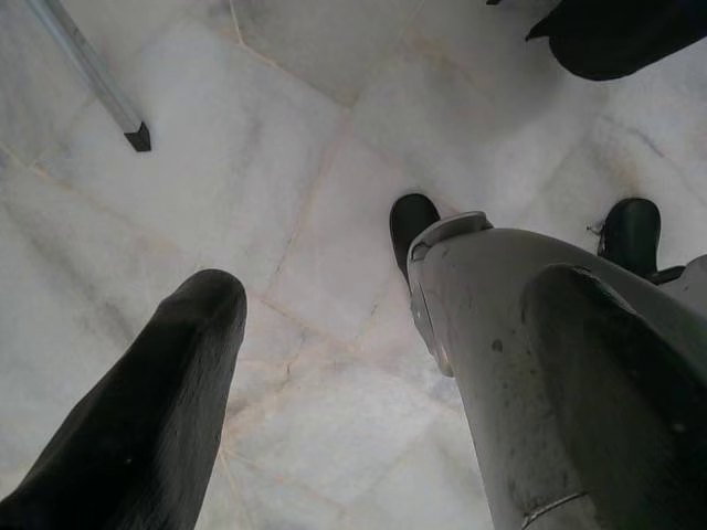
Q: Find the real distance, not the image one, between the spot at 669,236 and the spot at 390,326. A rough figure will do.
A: 38 centimetres
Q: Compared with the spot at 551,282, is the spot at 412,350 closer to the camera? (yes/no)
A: no
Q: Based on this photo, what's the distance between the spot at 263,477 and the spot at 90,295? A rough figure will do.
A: 37 centimetres
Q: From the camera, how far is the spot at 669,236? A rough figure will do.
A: 58 centimetres
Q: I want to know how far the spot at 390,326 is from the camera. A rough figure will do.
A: 61 centimetres
